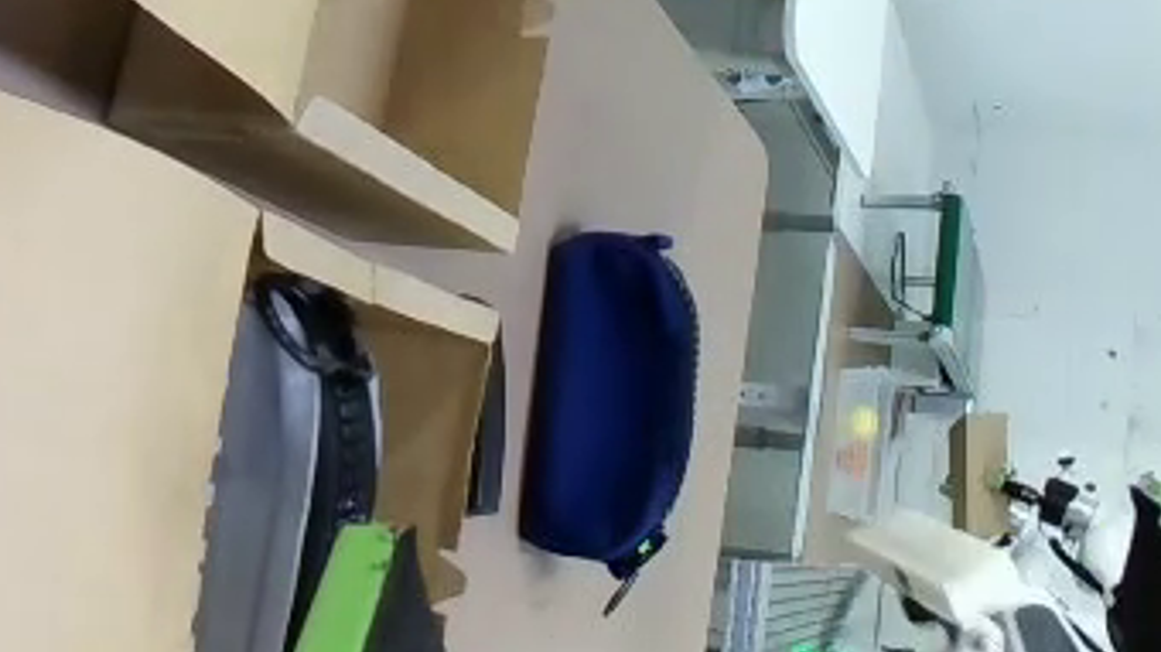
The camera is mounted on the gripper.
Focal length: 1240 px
The width across the navy pouch works out to 10.9 centimetres.
The camera sees the navy pouch at a depth of 82.8 centimetres.
